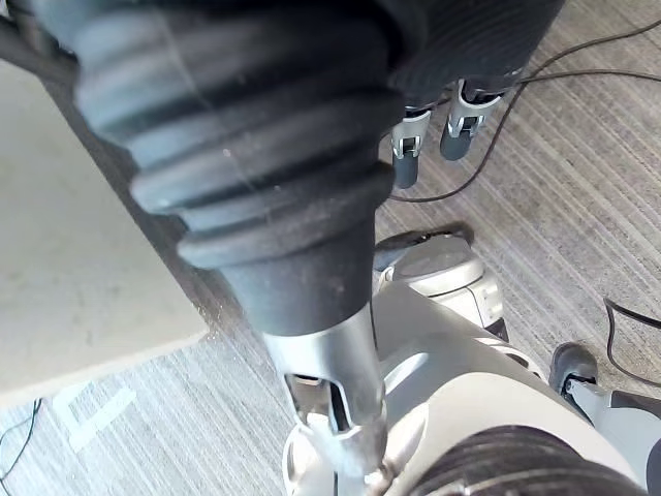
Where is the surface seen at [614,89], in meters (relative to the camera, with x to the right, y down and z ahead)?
(0.483, -0.286, 0.509)

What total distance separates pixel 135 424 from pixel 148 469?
11.0cm

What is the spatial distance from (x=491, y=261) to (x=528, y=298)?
8.8 centimetres

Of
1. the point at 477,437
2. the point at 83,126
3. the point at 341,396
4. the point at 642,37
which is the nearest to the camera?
the point at 341,396

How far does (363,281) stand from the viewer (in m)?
0.06

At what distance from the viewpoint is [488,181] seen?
0.56 meters

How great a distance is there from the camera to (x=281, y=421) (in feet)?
2.13

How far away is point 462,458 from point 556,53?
701 millimetres

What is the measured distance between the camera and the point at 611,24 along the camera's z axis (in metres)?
0.51

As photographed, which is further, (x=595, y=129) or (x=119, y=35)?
(x=595, y=129)

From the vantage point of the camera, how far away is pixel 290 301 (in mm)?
60

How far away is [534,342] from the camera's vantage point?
0.55 m

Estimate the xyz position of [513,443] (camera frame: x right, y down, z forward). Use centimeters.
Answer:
(6.0, 5.7, 9.7)

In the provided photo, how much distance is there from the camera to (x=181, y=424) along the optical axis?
0.71m

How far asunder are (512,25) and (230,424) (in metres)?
0.77

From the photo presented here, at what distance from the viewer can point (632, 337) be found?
51.5 centimetres

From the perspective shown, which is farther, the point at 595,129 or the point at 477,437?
the point at 595,129

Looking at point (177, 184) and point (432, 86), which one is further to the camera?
point (432, 86)

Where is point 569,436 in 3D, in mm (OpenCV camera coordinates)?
(87, 62, 109)

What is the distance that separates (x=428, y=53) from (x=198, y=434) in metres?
0.82

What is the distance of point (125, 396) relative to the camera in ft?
2.46

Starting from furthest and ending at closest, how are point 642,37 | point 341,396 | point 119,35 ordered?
1. point 642,37
2. point 341,396
3. point 119,35
